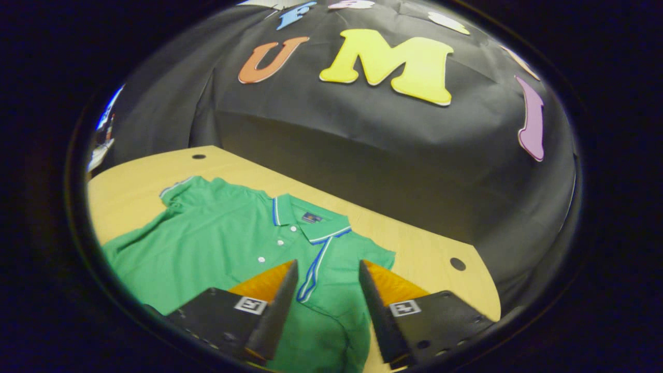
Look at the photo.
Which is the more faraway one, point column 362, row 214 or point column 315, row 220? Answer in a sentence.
It would be point column 362, row 214.
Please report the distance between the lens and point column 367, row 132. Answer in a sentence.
That's 35.8 centimetres.
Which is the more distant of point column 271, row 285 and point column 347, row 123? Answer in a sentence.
Point column 347, row 123 is the farther one.
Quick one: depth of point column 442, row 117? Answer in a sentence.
It's 28.3 centimetres away.
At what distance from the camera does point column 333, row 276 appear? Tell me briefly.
Somewhere near 19.4 centimetres.
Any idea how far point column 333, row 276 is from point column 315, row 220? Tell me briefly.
About 14.1 centimetres, straight-line.
